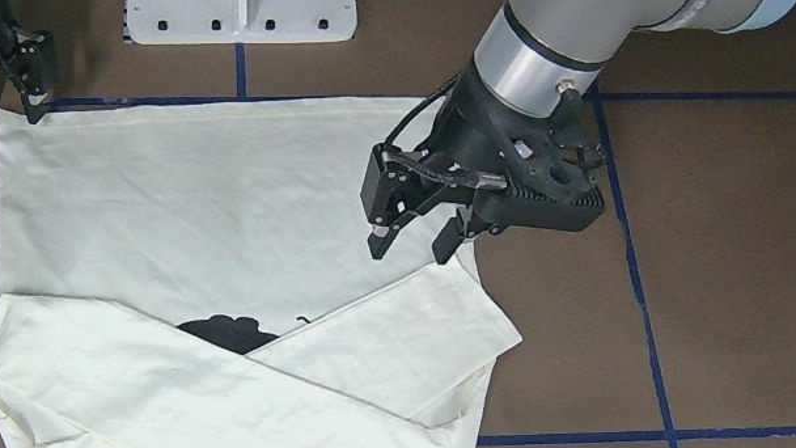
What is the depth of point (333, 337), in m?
0.88
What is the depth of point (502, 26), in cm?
55.9
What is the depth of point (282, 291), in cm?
90.1
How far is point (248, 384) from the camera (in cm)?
85.0
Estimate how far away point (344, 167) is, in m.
0.96
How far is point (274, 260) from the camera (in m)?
0.92
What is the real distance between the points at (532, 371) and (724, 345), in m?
0.20
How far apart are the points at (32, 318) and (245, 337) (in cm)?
20.2
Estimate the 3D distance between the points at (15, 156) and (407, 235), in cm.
41.9
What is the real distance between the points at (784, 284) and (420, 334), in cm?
38.6
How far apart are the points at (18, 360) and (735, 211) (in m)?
0.75
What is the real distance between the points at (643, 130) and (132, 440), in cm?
65.3
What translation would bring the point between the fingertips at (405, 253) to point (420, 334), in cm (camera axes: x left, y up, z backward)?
-3.1, -6.7, -14.9
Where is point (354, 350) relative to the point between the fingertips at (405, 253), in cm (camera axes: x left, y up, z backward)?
3.5, -8.2, -14.0
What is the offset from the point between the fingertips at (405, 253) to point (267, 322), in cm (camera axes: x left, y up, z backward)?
11.9, -5.5, -14.8
